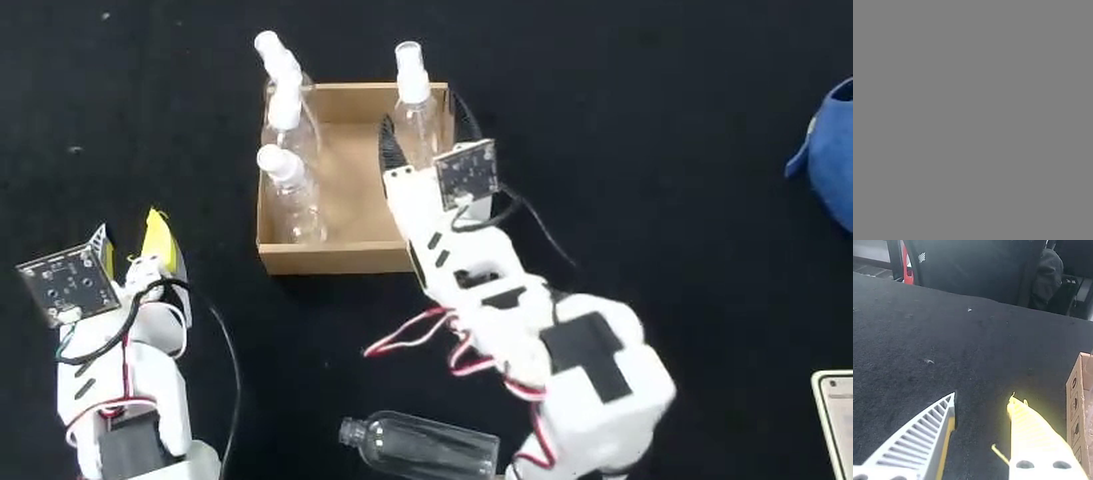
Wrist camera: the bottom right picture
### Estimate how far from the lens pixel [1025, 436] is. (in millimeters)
94 mm

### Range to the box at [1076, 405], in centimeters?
22.8 cm

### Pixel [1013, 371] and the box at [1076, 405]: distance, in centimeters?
10.1 cm

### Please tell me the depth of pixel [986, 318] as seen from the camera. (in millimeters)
410 mm

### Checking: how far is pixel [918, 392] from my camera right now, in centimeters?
27.4 cm

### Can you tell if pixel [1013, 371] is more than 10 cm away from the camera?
yes

